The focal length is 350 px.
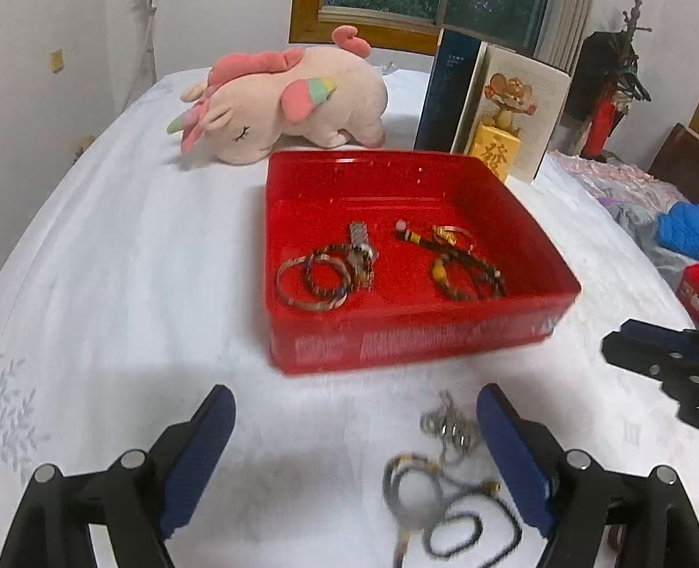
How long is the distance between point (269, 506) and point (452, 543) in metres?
0.118

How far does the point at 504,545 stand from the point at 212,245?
0.362 metres

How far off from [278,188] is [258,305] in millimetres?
157

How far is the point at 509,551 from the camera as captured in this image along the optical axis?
15.9cm

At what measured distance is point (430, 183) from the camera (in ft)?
1.347

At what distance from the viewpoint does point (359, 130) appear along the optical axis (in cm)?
48.9

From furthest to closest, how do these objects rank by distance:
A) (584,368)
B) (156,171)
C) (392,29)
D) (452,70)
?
(392,29), (156,171), (452,70), (584,368)

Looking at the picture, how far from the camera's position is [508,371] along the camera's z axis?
10.28 inches

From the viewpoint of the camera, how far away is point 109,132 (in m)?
0.563

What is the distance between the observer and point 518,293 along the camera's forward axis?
325 millimetres

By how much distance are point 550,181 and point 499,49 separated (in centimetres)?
26.2

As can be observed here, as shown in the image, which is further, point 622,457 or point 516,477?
point 622,457

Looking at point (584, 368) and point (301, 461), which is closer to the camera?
point (301, 461)

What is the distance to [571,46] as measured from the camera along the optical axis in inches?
56.23

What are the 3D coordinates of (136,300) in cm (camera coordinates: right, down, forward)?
(-19.7, 1.3, 27.8)

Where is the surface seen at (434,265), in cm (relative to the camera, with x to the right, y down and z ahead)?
(8.3, -1.9, 33.3)

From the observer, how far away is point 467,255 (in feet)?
1.116

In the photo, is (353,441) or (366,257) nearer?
(353,441)

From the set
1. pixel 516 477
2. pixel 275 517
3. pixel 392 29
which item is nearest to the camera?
pixel 516 477

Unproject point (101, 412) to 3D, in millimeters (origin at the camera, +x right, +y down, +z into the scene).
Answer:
(-191, 95, 202)

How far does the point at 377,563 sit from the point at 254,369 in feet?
0.527

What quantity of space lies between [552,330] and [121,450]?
1.184 feet

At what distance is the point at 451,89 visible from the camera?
1.352ft
